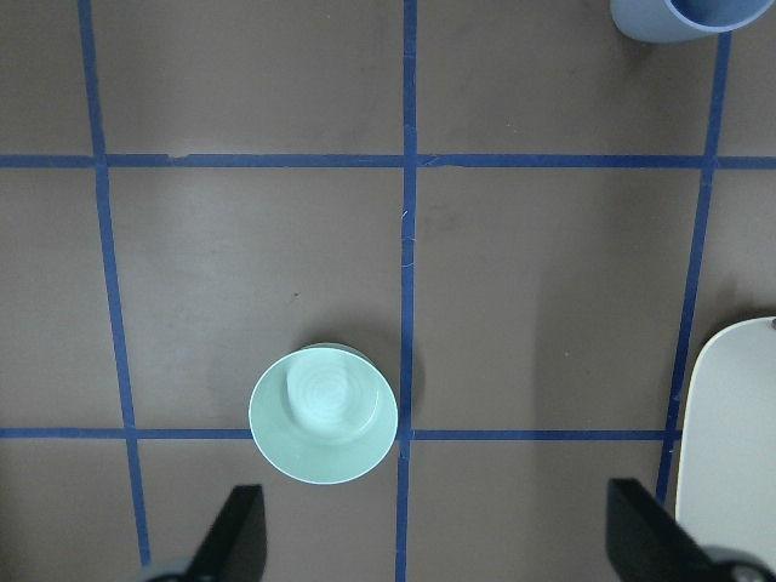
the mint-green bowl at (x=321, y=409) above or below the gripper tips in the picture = above
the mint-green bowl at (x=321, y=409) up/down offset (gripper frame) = down by 3.0 inches
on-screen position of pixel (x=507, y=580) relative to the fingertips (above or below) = below
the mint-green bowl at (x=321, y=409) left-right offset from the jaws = left by 2.9 inches
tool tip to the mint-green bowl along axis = 12.9 inches
